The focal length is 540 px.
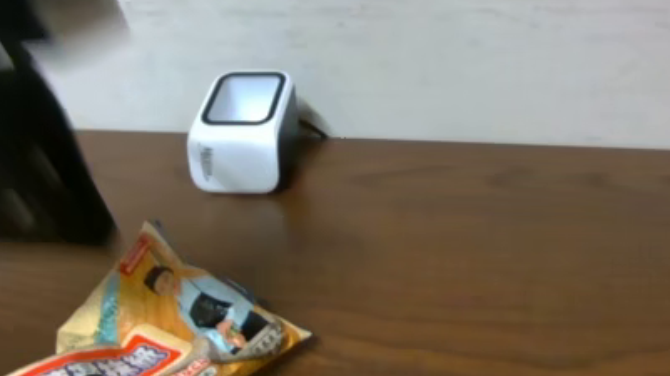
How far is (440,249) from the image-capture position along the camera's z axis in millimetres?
417

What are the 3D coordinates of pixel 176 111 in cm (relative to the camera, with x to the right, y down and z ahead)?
(-18.7, -9.1, 67.1)

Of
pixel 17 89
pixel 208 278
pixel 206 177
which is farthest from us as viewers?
pixel 206 177

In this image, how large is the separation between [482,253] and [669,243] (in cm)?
14.6

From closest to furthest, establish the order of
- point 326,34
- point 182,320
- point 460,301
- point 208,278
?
1. point 182,320
2. point 208,278
3. point 460,301
4. point 326,34

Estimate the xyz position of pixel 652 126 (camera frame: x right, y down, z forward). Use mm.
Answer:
(324, -64, 529)

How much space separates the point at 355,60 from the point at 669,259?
1.173ft

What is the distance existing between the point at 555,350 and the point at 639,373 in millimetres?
47

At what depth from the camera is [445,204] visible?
1.561 ft

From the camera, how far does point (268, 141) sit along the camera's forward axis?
493mm

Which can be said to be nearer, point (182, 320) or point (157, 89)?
point (182, 320)

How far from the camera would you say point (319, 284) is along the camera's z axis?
0.394 metres

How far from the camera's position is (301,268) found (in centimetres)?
41.5

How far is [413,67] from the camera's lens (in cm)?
56.9

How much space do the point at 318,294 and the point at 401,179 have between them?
18.2cm

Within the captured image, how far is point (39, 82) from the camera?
224mm

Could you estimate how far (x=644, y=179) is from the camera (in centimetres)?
48.2

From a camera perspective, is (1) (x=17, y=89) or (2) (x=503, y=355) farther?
(2) (x=503, y=355)

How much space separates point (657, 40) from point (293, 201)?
14.78 inches

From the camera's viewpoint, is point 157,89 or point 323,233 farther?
point 157,89

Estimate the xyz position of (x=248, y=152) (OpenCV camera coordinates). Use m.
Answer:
(-0.077, -0.031, 0.499)

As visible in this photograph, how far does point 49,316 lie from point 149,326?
0.131m

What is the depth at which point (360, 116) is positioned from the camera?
60.9cm
